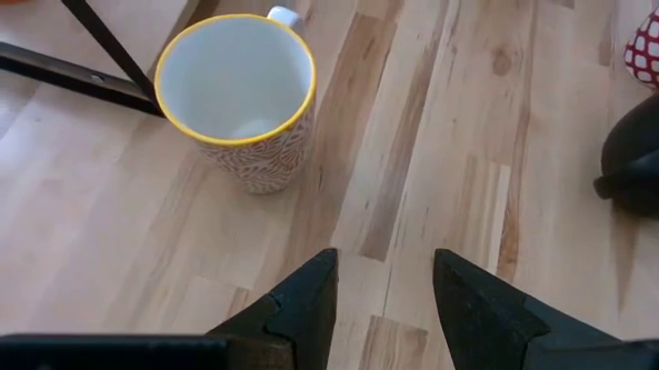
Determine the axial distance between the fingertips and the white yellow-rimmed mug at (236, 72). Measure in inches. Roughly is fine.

6

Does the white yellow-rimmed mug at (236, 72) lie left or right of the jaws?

left

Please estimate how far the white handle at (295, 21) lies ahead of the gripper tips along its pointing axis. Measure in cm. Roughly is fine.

15

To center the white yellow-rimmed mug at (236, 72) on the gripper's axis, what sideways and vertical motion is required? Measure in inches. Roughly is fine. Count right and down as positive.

-4, -2

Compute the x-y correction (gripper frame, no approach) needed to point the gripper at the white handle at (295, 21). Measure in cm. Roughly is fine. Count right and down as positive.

-5, -9

